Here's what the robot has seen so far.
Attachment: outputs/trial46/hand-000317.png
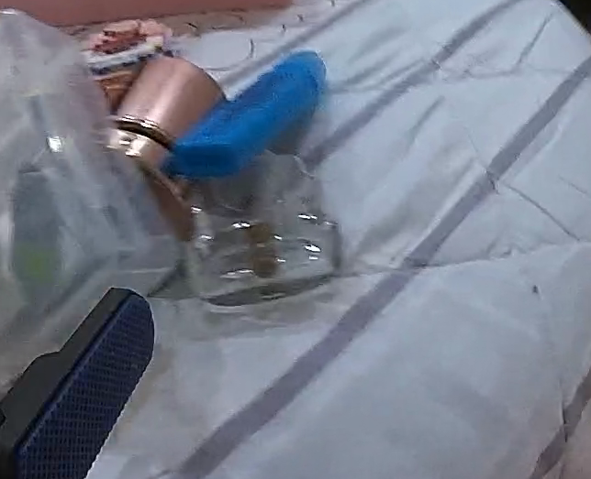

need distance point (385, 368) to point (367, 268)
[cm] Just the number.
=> 3.4
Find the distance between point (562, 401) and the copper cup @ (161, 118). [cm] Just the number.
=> 14.8
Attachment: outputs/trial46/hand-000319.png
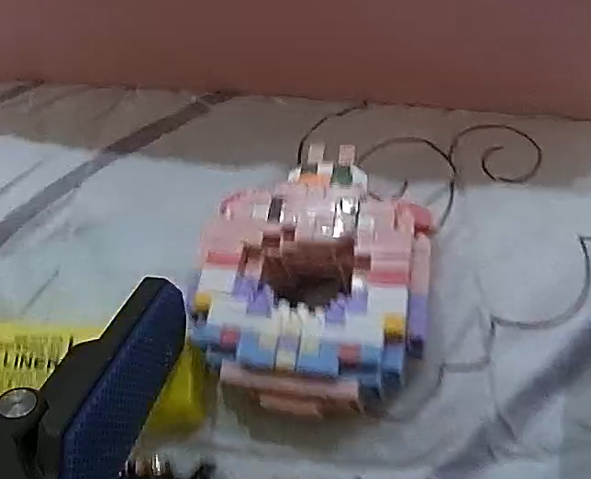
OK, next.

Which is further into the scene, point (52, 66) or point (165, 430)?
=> point (52, 66)
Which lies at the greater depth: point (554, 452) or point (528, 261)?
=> point (528, 261)
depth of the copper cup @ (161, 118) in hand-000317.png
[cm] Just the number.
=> 17.9
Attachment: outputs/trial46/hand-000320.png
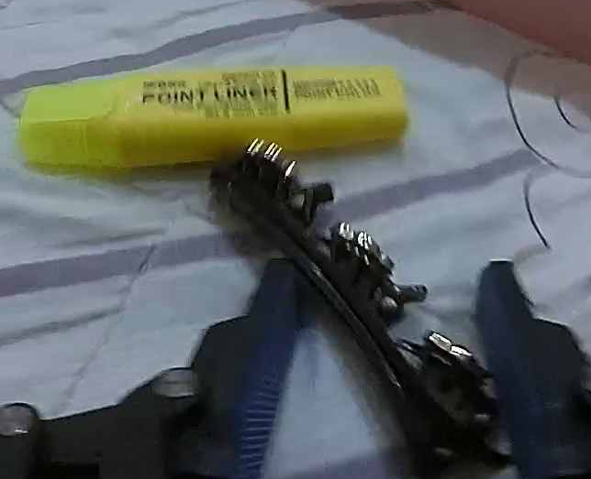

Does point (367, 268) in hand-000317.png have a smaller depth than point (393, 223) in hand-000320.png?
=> No.
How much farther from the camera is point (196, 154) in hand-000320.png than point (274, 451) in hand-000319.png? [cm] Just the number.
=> 2.0
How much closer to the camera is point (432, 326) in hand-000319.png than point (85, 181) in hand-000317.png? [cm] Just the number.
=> 2.0
